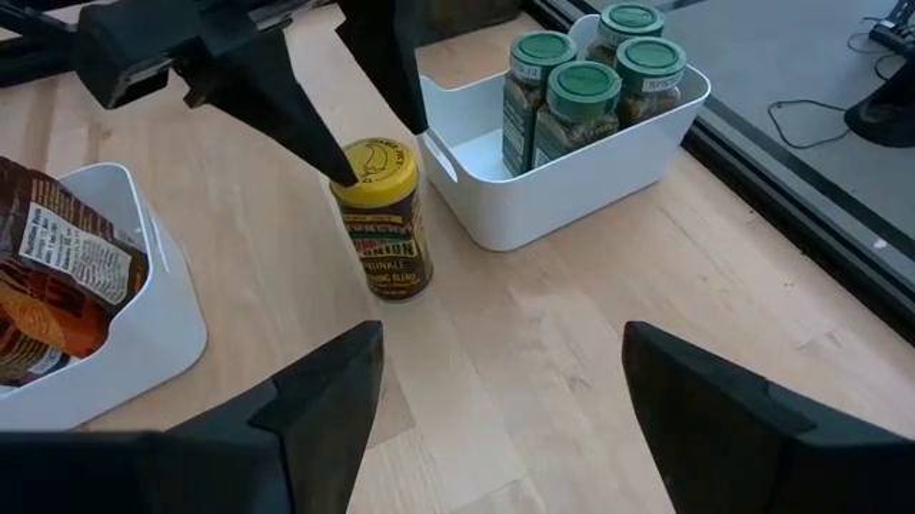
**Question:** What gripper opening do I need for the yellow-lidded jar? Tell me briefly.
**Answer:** Around 43 millimeters across.

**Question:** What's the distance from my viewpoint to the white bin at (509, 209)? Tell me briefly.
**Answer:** Depth: 302 millimeters.

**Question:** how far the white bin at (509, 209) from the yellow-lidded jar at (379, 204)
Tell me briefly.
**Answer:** Looks like 92 millimeters.

